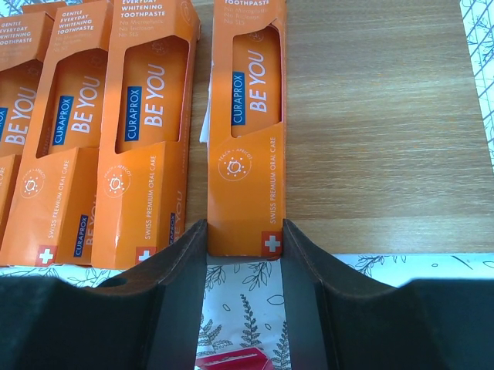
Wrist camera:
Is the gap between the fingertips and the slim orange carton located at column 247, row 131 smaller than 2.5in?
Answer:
yes
